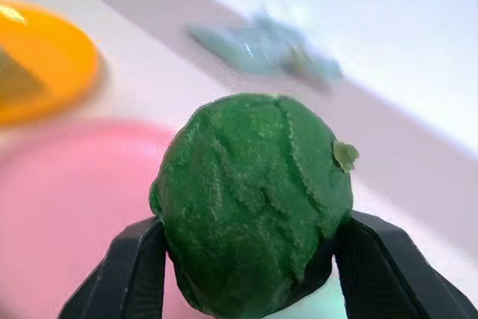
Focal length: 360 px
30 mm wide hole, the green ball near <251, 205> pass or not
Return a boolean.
false
